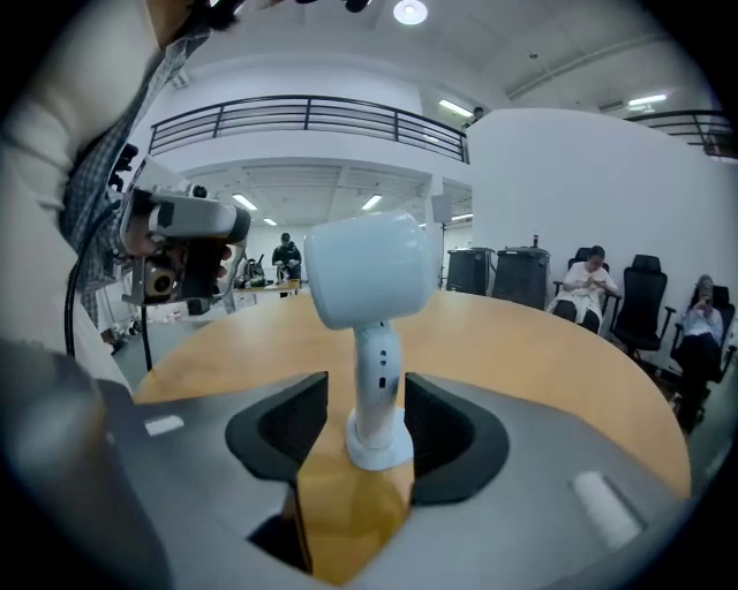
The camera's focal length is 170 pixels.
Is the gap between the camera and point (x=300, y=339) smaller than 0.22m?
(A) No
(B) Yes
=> A
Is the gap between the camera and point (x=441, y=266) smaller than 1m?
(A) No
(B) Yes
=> A
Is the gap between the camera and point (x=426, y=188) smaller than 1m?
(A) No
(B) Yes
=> A
